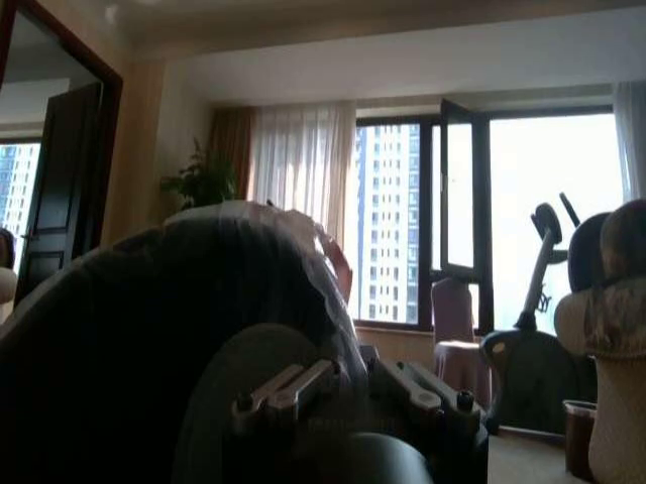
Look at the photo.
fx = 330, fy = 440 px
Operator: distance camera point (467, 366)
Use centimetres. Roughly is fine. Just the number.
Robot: 263
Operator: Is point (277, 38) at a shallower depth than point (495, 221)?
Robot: yes
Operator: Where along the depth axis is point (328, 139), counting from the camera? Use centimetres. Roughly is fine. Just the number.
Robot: 369
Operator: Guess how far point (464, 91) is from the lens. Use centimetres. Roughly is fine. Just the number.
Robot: 332
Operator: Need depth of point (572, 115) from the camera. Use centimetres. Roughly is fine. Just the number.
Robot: 339
